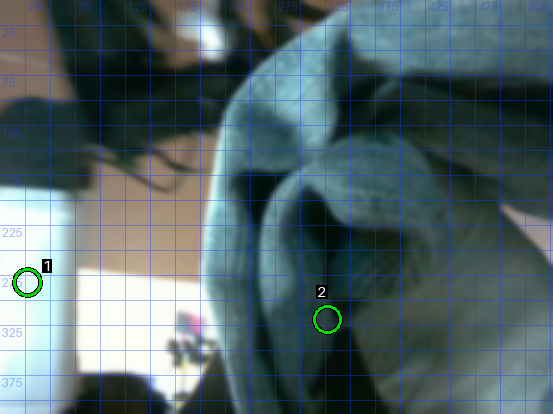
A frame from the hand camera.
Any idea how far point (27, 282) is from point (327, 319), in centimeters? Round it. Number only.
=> 27
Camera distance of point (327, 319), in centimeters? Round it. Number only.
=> 7
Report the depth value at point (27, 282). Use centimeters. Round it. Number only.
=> 26
